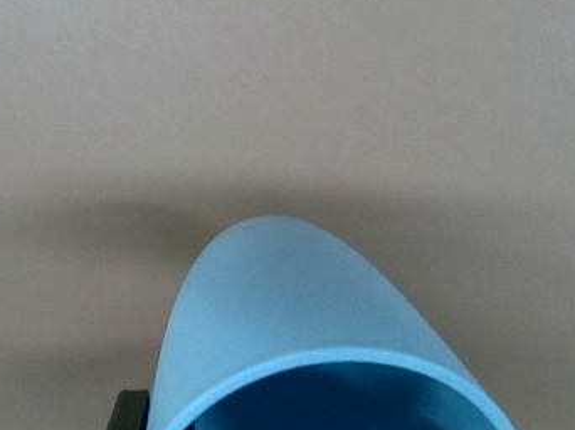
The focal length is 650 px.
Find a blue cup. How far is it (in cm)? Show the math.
Pixel: (258, 370)
Opposite edges: (152, 398), (490, 398)
Apparent size = 490 − 152 = 338 px
Real size ≈ 6.7 cm
Distance = focal length × real size ÷ apparent size = 650 × 6.7 ÷ 338 = 12.9 cm
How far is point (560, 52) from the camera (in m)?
0.252
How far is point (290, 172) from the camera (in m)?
0.260
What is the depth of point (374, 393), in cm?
19.3
